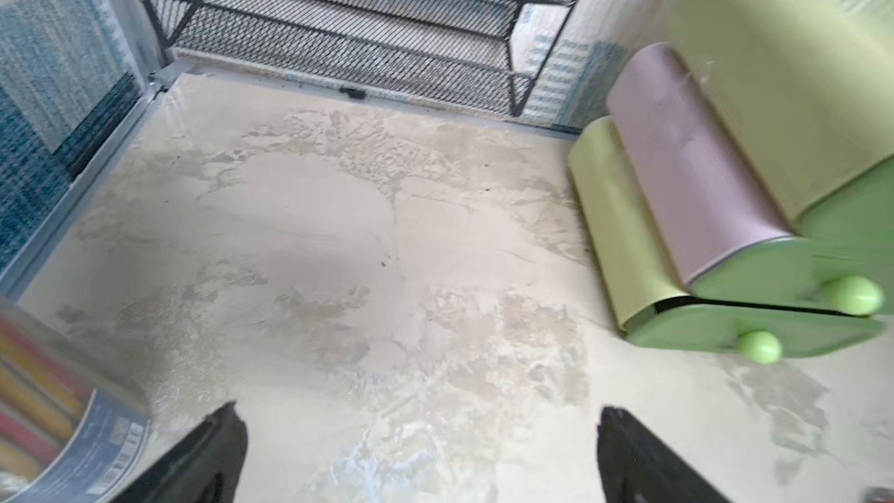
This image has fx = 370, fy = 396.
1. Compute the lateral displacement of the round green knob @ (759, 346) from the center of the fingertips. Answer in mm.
260 millimetres right
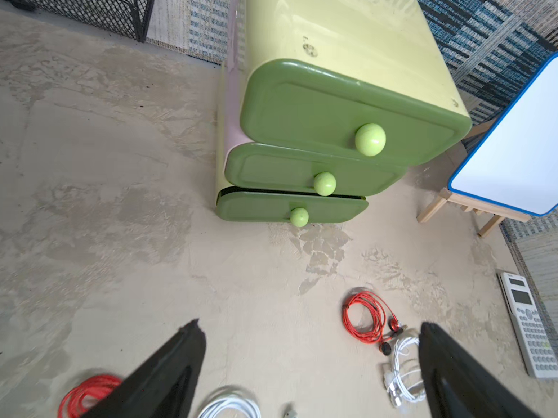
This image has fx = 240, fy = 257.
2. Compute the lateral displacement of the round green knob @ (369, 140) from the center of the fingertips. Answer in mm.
42 millimetres right
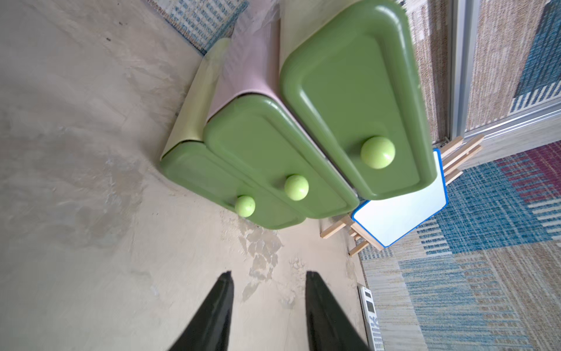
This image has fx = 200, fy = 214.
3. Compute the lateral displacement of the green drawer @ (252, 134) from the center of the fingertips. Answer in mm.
14 millimetres left
